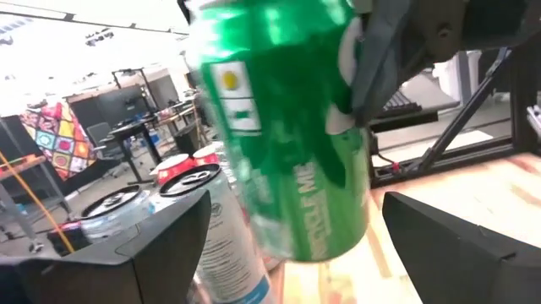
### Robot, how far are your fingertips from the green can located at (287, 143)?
About 0.029 metres straight-line.

